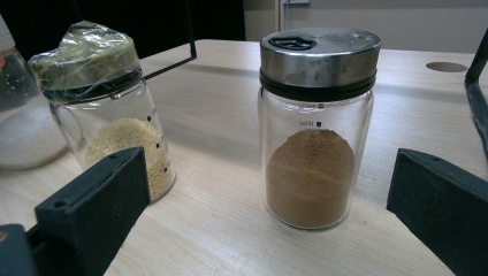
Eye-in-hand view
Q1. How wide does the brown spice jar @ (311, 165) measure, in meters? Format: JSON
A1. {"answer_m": 0.048}

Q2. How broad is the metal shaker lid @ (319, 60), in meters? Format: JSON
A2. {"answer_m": 0.049}

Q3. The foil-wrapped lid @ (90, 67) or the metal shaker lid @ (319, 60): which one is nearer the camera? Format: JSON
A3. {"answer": "metal shaker lid"}

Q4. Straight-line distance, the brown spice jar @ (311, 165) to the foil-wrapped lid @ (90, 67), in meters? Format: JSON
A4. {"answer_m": 0.124}

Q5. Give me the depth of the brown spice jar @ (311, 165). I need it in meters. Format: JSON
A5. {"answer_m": 0.126}

